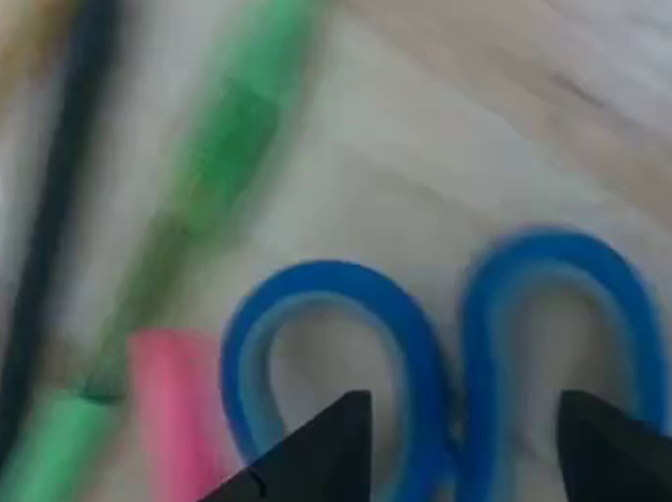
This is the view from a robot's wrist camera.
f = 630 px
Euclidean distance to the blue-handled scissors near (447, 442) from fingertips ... 0.6 cm
